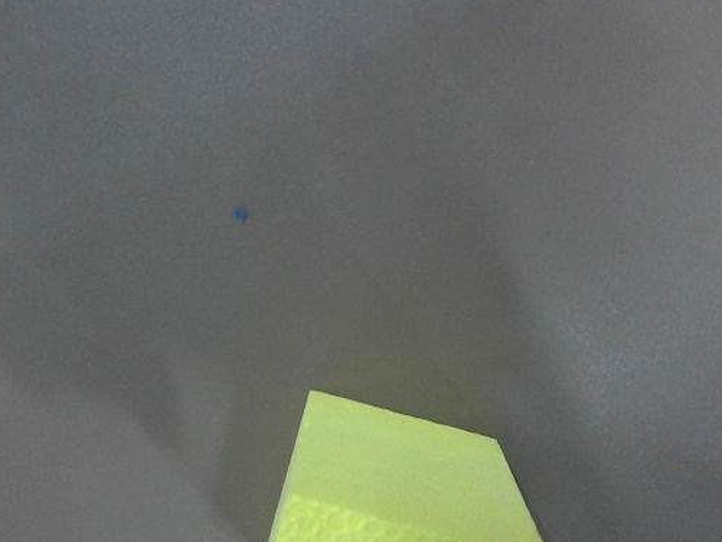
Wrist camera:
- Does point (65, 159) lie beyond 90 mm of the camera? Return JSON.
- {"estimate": true}
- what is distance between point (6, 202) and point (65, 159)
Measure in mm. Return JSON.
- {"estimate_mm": 23}
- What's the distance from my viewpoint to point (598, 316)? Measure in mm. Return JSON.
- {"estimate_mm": 206}
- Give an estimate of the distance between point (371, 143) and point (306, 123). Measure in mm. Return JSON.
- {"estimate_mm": 20}
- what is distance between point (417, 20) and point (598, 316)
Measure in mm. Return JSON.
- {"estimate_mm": 104}
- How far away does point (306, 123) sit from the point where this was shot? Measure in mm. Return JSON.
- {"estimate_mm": 196}
